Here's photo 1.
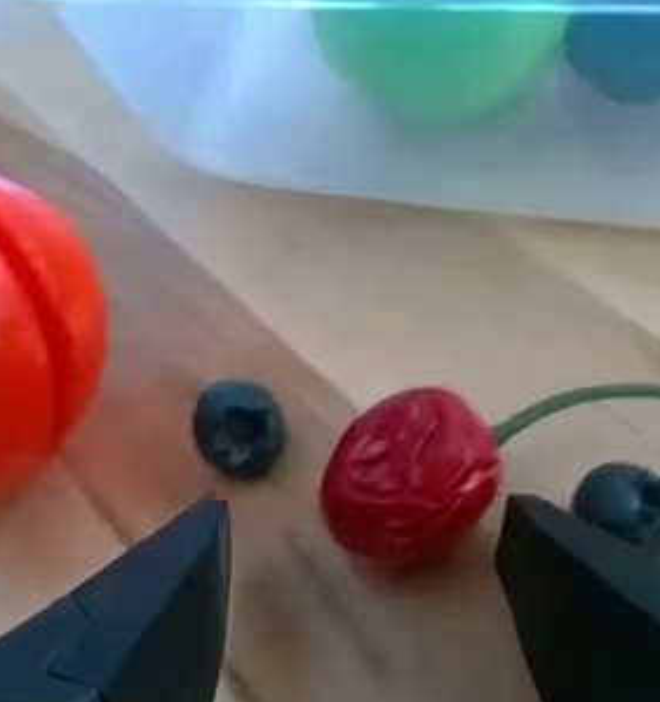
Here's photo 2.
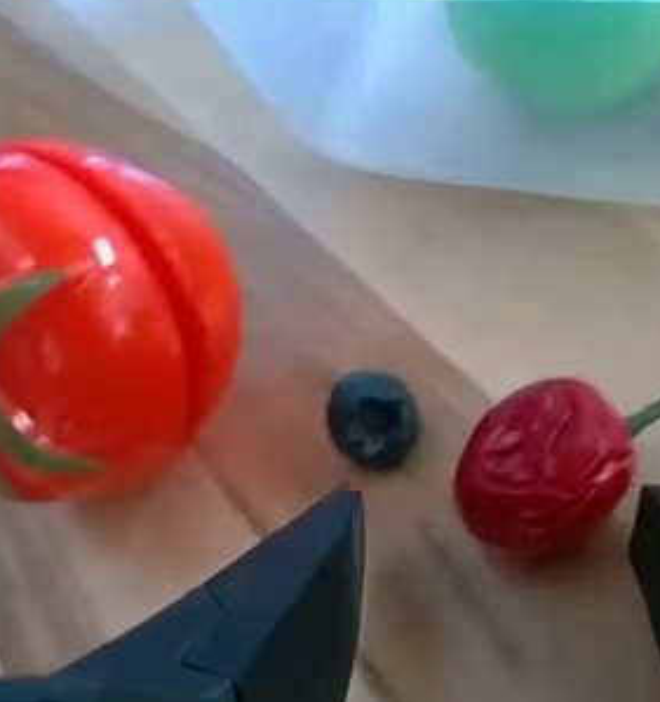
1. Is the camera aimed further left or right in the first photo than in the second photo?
right
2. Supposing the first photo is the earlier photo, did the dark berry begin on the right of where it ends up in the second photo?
no
